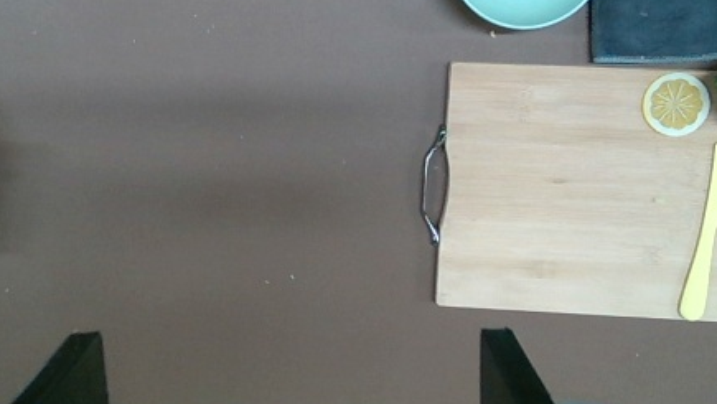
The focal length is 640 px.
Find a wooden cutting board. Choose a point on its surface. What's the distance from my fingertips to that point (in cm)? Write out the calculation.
Where the fingertips would meet: pixel (294, 340), depth ≈ 16.4 cm
Wooden cutting board: pixel (572, 211), depth ≈ 59.6 cm
Ahead = object depth - fingertip depth = 59.6 - 16.4 = 43.2 cm
Right of the fingertips ≈ 23.3 cm
Down from the fingertips ≈ 3.8 cm
Distance = √(ahead² + right² + down²) = √(43.2² + 23.3² + 3.8²) = 49.2 cm
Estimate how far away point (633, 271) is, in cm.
60.1
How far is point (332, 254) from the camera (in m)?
0.63
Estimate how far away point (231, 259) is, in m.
0.64
